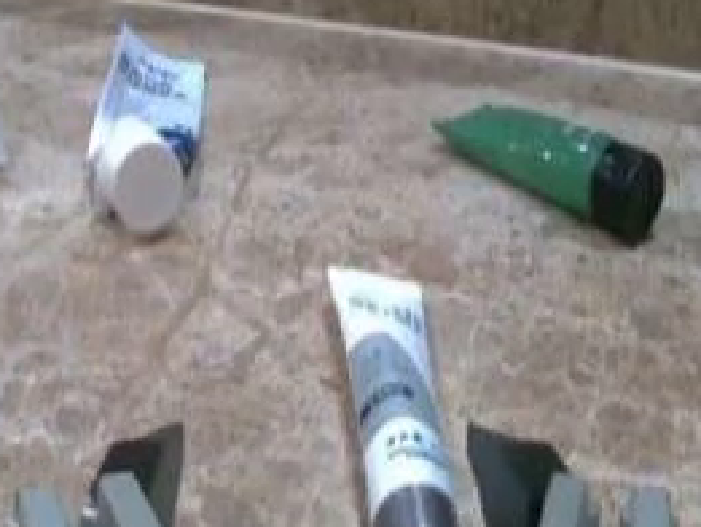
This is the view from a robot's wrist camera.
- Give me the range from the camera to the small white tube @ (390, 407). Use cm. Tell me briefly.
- Estimated at 23.6 cm.
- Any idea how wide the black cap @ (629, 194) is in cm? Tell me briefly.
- The black cap @ (629, 194): about 2.7 cm.
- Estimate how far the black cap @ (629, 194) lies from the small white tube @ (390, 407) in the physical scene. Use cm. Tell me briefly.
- About 14.0 cm apart.
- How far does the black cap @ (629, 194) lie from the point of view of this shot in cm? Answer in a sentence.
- The black cap @ (629, 194) sits about 32.5 cm away.
